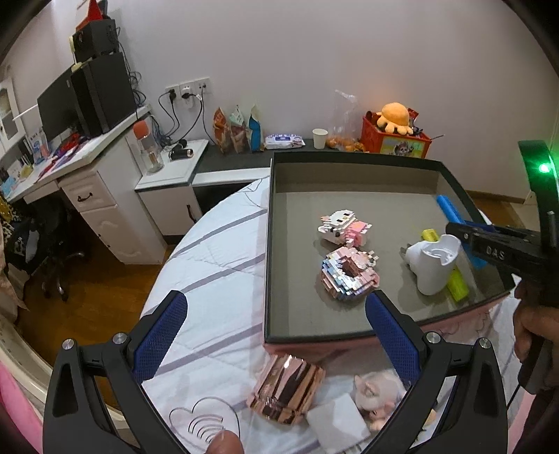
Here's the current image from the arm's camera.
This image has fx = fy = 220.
Is the copper cup at pixel <287, 391> nearer the camera than point <343, 304>, or is it the reverse?
Looks like the copper cup at pixel <287, 391>.
0.37 meters: is point <417, 229> farther than that from the camera? Yes or no?
no
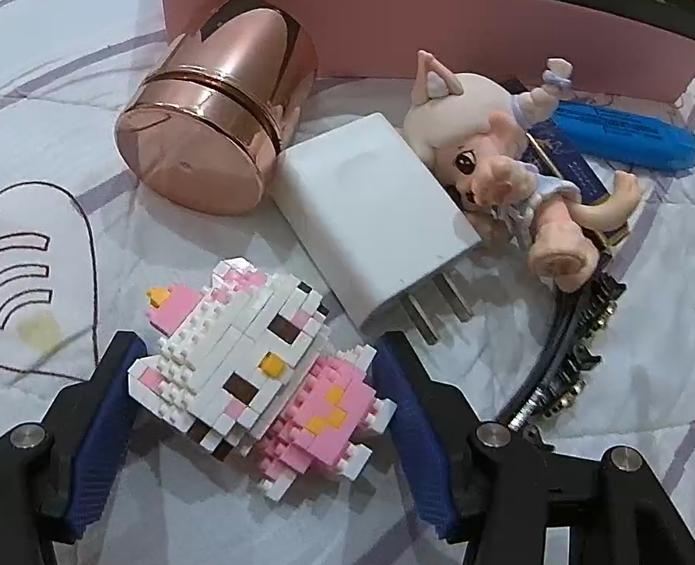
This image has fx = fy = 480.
0.2 meters: is the pink-and-white brick cat at pixel <260, 368> farther than that from the camera? Yes or no?
no
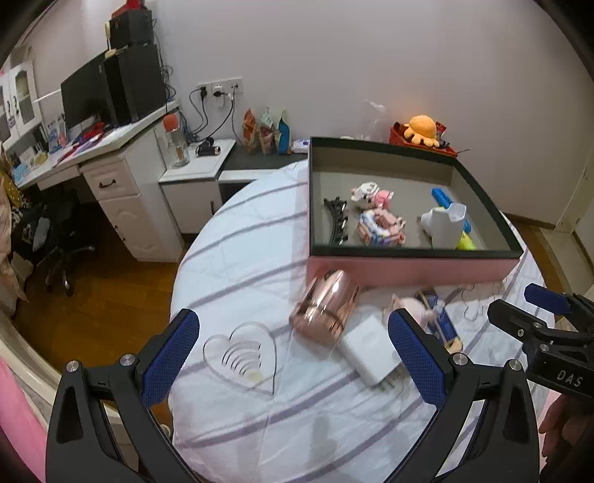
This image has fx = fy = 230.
0.13 meters: is the white cup at pixel <443, 224> farther than that from the camera? Yes or no?
yes
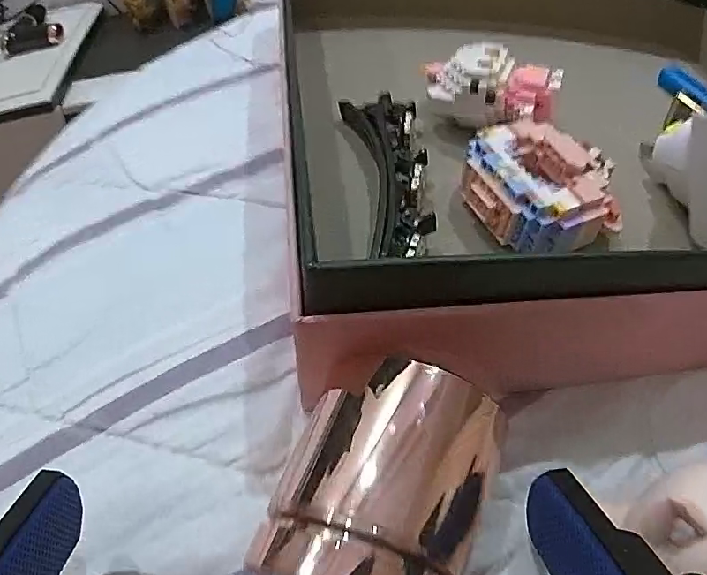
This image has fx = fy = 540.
0.2 meters: is the shiny rose-gold metal cylinder cup at pixel <384, 501> farther than that from the camera? Yes or no?
no
